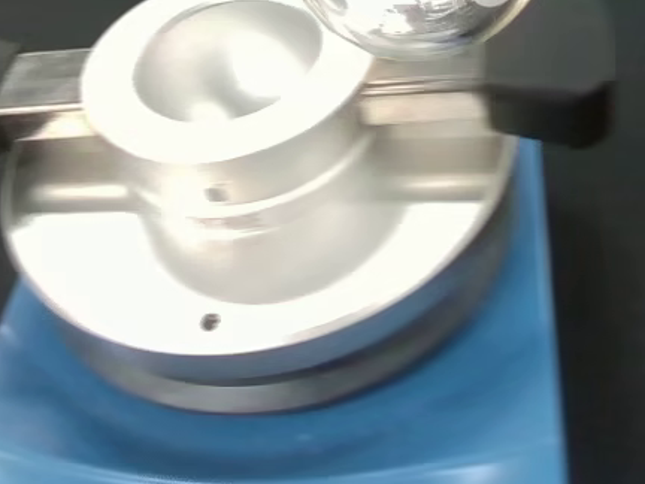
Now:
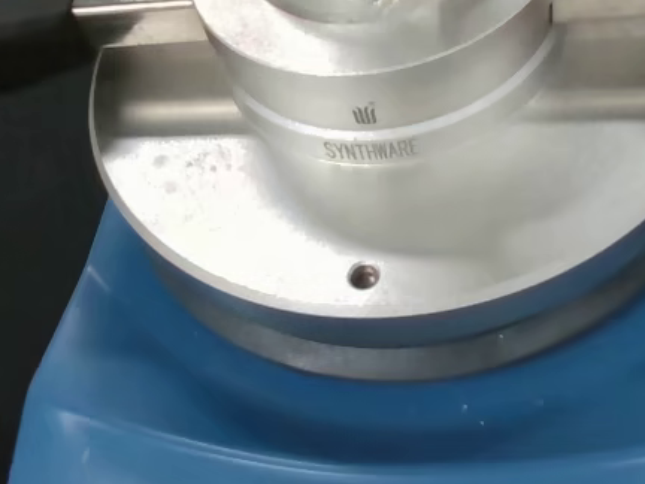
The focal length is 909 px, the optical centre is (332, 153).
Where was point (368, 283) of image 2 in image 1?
[212, 327]
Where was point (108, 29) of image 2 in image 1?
[19, 125]
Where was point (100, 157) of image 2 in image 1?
[8, 229]
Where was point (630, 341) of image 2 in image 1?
[436, 378]
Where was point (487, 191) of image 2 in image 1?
[316, 255]
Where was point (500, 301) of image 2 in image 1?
[317, 340]
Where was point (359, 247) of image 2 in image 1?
[212, 300]
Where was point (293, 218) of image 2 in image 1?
[162, 278]
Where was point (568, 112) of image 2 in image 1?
[384, 192]
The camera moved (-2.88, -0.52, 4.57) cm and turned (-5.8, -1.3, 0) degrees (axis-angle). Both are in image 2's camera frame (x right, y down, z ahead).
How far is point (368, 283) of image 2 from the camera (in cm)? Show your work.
In image 1: (212, 327)
Lens distortion: small
Corrected for the turn = (212, 327) rotated by (5.8, 1.3, 0) degrees = (234, 233)
Shift in x = 234 - 368 = -134 px
Pixels from centre = 234 - 332 = -98 px
Depth = (focal length * move right - pixels from centre * move ahead) / shift = (909 * (-2.88) - (-98) * 4.57) / (-134) = (-2617.92 - (-447.86)) / (-134) = -2170.06 / (-134) = 16.2 cm
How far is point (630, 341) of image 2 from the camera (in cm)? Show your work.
In image 1: (436, 378)
Lens distortion: small
Corrected for the turn = (436, 378) rotated by (5.8, 1.3, 0) degrees = (455, 283)
Shift in x = 455 - 630 = -175 px
Pixels from centre = 455 - 332 = 123 px
Depth = (focal length * move right - pixels from centre * move ahead) / shift = (909 * (-2.88) - 123 * 4.57) / (-175) = (-2617.92 - 562.11) / (-175) = -3180.03 / (-175) = 18.2 cm
